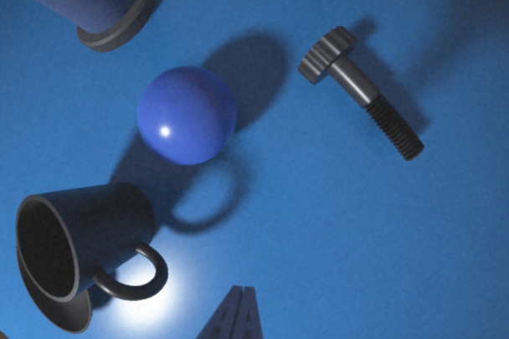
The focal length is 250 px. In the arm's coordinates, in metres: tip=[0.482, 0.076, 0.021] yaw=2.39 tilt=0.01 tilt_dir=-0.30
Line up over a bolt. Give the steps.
Bolt: at (358, 87)
Spot straight below the gripper: (258, 231)
Gap right in the image ~ 0.066 m
Gap up in the image ~ 0.108 m
Image right, in the arm's axes = (cos(yaw), sin(yaw)) = (cos(2.39), sin(2.39)) = (-0.731, 0.683)
Image up, in the arm's axes = (-sin(yaw), cos(yaw)) = (-0.683, -0.731)
Move = gap right * image right + gap up * image up = 0.066 * (-0.731, 0.683) + 0.108 * (-0.683, -0.731) = (-0.122, -0.034) m
Target = tip + move = (0.482, 0.076) + (-0.122, -0.034) = (0.360, 0.042) m
Length of the move = sqrt((-0.122)**2 + (-0.034)**2) = 0.127 m
Lined up already (within 0.02 m)? 0.127 >= 0.02, so no
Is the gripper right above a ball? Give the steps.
Ball: at (187, 115)
Spot straight below the gripper: (258, 231)
Gap right in the image ~ -0.037 m
Gap up in the image ~ 0.078 m
Image right, in the arm's axes = (cos(yaw), sin(yaw)) = (cos(2.39), sin(2.39)) = (-0.731, 0.683)
Image up, in the arm's axes = (-sin(yaw), cos(yaw)) = (-0.683, -0.731)
Move = gap right * image right + gap up * image up = -0.037 * (-0.731, 0.683) + 0.078 * (-0.683, -0.731) = (-0.026, -0.082) m
Target = tip + move = (0.482, 0.076) + (-0.026, -0.082) = (0.456, -0.006) m
Length of the move = sqrt((-0.026)**2 + (-0.082)**2) = 0.086 m
Lined up (within 0.02 m)? 0.086 >= 0.02, so no
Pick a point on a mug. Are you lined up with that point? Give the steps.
Mug: at (93, 238)
Spot straight below the gripper: (258, 231)
Gap right in the image ~ -0.090 m
Gap up in the image ~ 0.009 m (measured parallel to the ground, though from here the point appears below the landing spot)
Image right, in the arm's axes = (cos(yaw), sin(yaw)) = (cos(2.39), sin(2.39)) = (-0.731, 0.683)
Image up, in the arm's axes = (-sin(yaw), cos(yaw)) = (-0.683, -0.731)
Move = gap right * image right + gap up * image up = -0.090 * (-0.731, 0.683) + 0.009 * (-0.683, -0.731) = (0.060, -0.068) m
Target = tip + move = (0.482, 0.076) + (0.060, -0.068) = (0.542, 0.008) m
Length of the move = sqrt(0.060**2 + (-0.068)**2) = 0.091 m
Lined up (within 0.02 m)? 0.091 >= 0.02, so no
